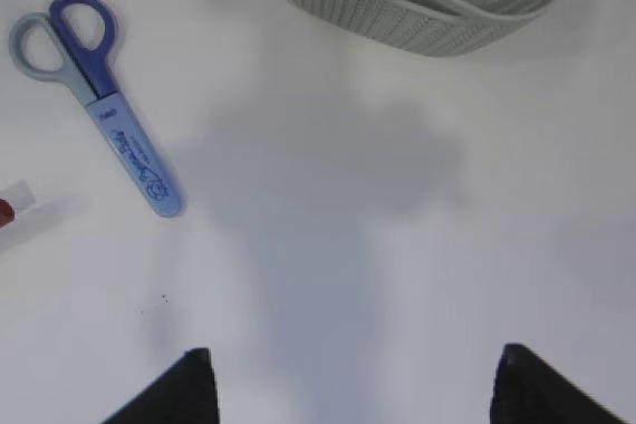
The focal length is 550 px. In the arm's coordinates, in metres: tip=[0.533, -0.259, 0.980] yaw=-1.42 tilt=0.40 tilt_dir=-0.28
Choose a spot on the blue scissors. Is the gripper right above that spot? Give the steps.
Blue scissors: at (99, 99)
Spot straight below the gripper: (288, 270)
Error right in the picture: about -0.096 m
Error up in the picture: about 0.090 m
Picture right, in the arm's axes = (cos(yaw), sin(yaw)) = (cos(-1.42), sin(-1.42)) = (0.150, -0.989)
Picture up, in the arm's axes = (-sin(yaw), cos(yaw)) = (0.989, 0.150)
Move = error right * picture right + error up * picture up = -0.096 * (0.150, -0.989) + 0.090 * (0.989, 0.150) = (0.075, 0.108) m
New position = tip + move = (0.533, -0.259) + (0.075, 0.108) = (0.608, -0.151) m
Length of the move = sqrt(0.075^2 + 0.108^2) = 0.131 m
Lined up (within 0.02 m)? 0.131 >= 0.02, so no
